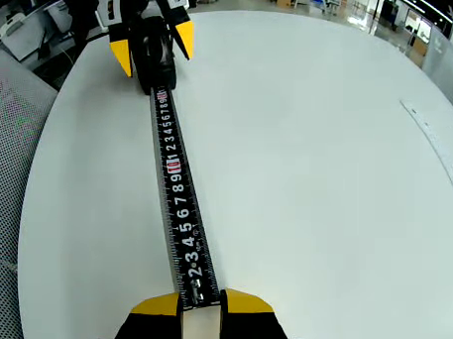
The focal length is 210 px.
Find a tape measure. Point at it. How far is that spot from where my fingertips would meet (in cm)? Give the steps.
Where the fingertips would meet: at (209, 284), depth ≈ 12.5 cm
Tape measure: at (190, 256), depth ≈ 12.6 cm
Forward = object depth - fingertip depth = 12.6 - 12.5 = 0.1 cm
Right of the fingertips ≈ -1.2 cm
Down from the fingertips ≈ -1.9 cm
Total distance = √(forward² + right² + down²) = √(0.1² + (-1.2)² + (-1.9)²) = 2.2 cm
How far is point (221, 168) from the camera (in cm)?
16.6
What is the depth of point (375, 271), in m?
0.115
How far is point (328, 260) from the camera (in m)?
0.126
